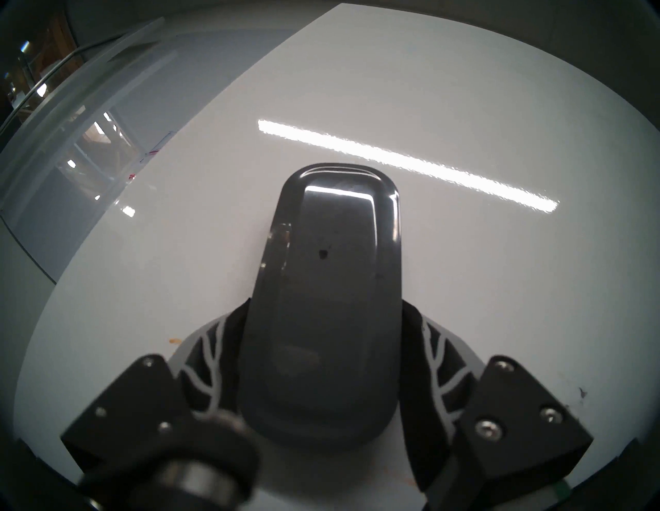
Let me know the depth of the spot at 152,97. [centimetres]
approximately 93.8 centimeters
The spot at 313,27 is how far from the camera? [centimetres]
approximately 29.0 centimeters
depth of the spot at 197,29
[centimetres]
approximately 127.2 centimeters
